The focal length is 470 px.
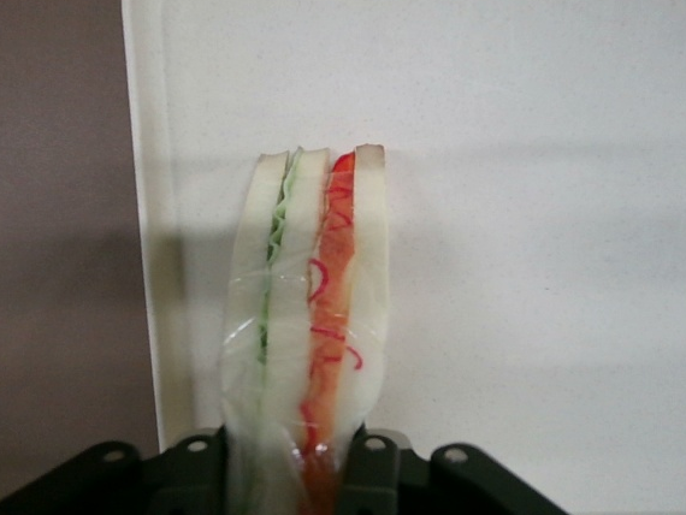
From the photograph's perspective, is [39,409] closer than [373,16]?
No

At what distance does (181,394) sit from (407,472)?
0.414ft

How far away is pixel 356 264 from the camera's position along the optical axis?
0.142 metres

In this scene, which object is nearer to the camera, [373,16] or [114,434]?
[373,16]

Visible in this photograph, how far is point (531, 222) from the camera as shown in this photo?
0.626 feet

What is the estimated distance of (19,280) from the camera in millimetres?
197

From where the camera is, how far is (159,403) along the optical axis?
200mm

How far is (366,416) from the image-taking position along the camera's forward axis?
12.9 centimetres

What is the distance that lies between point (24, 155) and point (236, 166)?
89 mm

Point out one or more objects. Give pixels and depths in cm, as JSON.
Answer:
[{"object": "sandwich", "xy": [312, 325], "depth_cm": 13.0}]

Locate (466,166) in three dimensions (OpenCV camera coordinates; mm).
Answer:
(49, -36, 188)

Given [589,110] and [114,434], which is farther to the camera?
[114,434]

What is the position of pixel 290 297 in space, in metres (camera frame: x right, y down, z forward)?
(-0.015, 0.012, 0.136)

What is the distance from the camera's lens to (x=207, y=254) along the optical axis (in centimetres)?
19.2

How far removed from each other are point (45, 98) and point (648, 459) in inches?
11.75

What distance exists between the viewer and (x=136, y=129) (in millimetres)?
185

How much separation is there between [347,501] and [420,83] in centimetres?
15.2

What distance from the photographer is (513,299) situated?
195 millimetres
